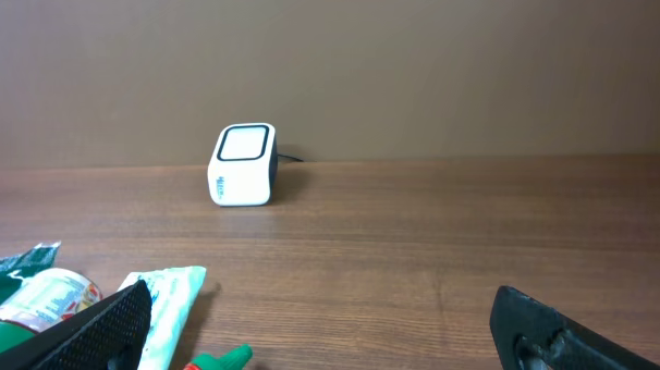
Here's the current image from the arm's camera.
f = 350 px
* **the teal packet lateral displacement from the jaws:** left 34.2 centimeters
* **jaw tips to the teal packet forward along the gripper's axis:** 22.1 centimeters
